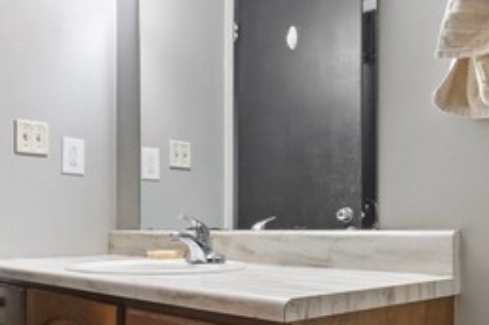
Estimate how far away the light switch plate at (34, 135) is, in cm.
188.1
